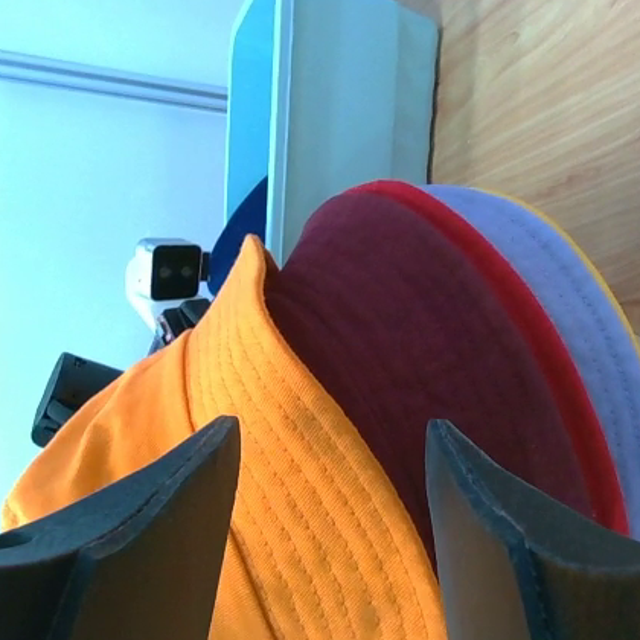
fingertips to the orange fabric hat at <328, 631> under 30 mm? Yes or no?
No
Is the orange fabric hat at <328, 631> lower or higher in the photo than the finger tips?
Lower
